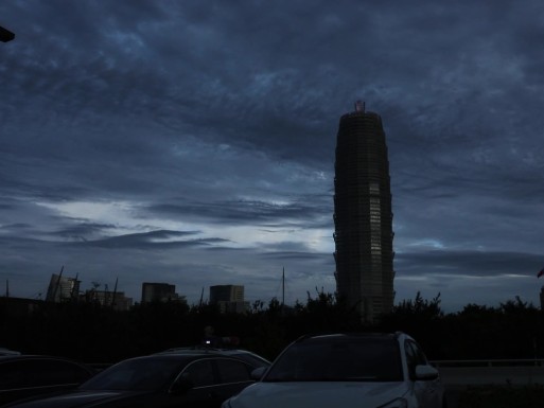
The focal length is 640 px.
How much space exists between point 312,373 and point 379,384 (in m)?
0.87

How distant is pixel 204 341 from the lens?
58.8ft

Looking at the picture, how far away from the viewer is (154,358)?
9631 mm

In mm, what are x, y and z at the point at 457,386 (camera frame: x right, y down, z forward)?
(6706, 6592, 23010)

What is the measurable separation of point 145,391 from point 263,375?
6.59 ft

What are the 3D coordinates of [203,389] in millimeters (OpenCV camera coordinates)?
(-1009, 2722, 9472)

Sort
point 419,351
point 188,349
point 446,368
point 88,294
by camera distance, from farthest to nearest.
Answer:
point 88,294 → point 446,368 → point 188,349 → point 419,351

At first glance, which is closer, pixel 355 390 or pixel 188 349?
pixel 355 390

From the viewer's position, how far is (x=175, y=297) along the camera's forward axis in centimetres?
5985

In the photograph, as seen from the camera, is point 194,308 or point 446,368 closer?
point 446,368

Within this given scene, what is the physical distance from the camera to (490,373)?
3064 centimetres

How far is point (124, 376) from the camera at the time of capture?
30.0ft

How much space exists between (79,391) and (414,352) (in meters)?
4.46

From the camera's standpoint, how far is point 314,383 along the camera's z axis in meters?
6.76

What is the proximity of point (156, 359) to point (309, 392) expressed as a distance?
3.94 metres

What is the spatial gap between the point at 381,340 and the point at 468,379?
23171 millimetres

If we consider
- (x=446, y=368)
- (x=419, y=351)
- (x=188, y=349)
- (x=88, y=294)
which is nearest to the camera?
(x=419, y=351)

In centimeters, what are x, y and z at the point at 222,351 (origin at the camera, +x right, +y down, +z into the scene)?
(-90, 267, 1166)

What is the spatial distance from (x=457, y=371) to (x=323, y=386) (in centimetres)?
2653

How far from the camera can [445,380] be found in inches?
1126

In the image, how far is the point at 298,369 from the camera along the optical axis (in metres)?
7.30

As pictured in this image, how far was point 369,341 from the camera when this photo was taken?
761cm

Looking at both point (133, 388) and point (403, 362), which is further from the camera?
point (133, 388)
